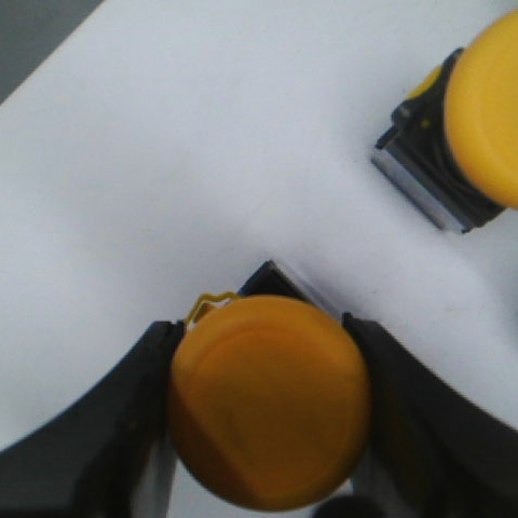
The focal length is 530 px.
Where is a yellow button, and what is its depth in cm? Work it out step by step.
Pixel: (268, 405)
Edge pixels: (168, 403), (369, 403)
Span in the image = 369 − 168 = 201 px
True span ≈ 3.5 cm
Distance = focal length × true span / span in the image = 530 × 3.5 / 201 = 9.2 cm
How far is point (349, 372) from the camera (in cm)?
9.3
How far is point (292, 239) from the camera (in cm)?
17.6
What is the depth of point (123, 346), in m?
0.18
